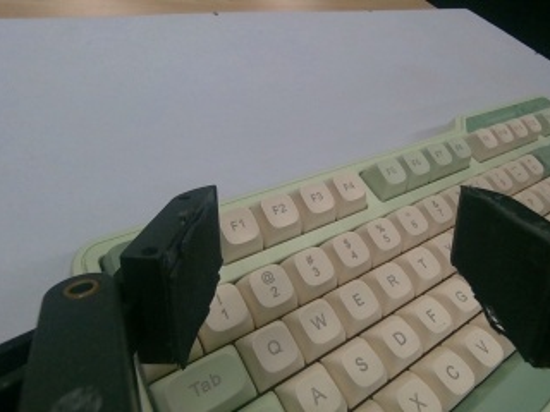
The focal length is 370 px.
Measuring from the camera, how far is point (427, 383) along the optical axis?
0.12 metres

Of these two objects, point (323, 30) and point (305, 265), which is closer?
point (305, 265)

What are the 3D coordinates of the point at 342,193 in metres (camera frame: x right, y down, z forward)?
(0.030, -0.006, 0.165)

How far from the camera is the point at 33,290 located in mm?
152

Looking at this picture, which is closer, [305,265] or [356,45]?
[305,265]

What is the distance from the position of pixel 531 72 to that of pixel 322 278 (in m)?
0.43

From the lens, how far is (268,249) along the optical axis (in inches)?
5.83

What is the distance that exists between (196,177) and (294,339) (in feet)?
0.37

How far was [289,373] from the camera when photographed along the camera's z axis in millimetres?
119

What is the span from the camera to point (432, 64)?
37.0 centimetres

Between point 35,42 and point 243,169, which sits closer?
point 243,169

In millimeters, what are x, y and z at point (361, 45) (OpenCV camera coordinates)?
(86, -159, 364)

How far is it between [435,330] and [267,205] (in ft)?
0.26

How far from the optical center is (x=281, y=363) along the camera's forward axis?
118 millimetres

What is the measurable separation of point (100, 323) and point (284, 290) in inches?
3.01

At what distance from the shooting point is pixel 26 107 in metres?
0.22

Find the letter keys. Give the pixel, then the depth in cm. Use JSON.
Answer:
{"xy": [348, 301], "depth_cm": 13.6}

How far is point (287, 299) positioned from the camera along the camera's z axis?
0.429 feet
